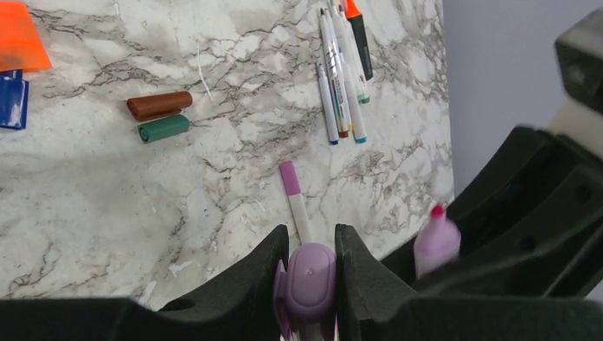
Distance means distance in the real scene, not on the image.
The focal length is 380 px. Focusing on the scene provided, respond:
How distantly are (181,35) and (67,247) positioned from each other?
15.4 cm

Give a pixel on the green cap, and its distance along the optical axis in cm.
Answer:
(164, 129), 24.7 cm

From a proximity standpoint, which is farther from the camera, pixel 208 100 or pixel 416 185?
pixel 416 185

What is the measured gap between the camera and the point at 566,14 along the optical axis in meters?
0.601

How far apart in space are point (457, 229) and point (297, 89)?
8.81 inches

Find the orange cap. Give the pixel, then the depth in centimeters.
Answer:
[3, 34], 18.3 centimeters

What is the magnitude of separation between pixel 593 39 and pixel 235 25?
0.242 m

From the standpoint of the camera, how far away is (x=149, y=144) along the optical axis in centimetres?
24.9

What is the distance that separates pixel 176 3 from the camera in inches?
10.50

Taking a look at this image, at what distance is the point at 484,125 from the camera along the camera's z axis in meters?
0.716

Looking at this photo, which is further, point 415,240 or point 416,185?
point 416,185

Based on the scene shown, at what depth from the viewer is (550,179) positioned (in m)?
0.178

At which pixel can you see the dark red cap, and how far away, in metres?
(160,105), 0.244 metres

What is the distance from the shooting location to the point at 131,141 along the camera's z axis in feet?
0.788

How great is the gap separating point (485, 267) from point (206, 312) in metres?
0.149

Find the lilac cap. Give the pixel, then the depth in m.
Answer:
(310, 286), 0.103 m

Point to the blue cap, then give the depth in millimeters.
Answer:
(6, 99), 184 millimeters

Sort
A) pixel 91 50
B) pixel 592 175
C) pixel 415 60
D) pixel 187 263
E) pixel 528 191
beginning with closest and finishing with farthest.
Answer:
pixel 592 175
pixel 528 191
pixel 91 50
pixel 187 263
pixel 415 60

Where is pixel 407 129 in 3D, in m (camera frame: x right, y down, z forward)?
(0.160, -0.062, 0.561)

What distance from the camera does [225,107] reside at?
0.297 metres

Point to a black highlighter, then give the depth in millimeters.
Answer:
[360,38], 433 millimeters

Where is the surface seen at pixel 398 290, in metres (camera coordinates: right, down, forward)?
(0.021, 0.026, 0.080)

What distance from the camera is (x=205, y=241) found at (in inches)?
11.05
